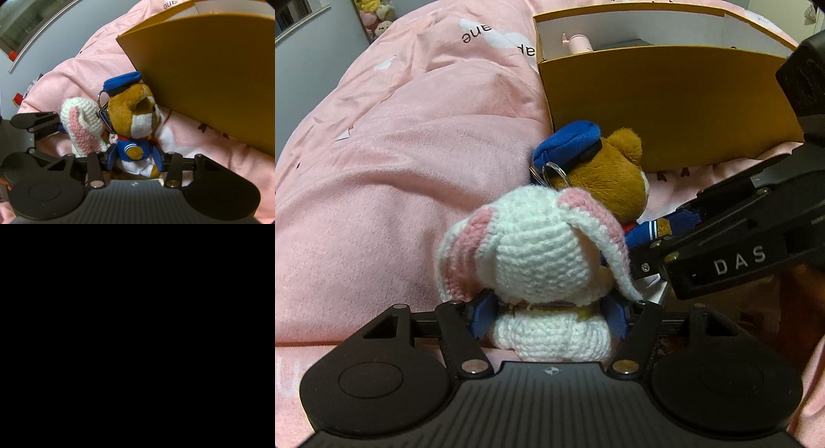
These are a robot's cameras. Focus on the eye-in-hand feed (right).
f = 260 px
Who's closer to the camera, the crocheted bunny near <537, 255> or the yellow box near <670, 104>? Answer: The crocheted bunny.
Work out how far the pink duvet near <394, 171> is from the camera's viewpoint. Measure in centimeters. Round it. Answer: 11cm.
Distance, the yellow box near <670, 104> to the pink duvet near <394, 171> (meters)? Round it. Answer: 0.18m.
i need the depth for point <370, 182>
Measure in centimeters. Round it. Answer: 11cm.
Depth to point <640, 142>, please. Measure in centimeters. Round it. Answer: 15cm.
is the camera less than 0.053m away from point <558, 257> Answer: No.
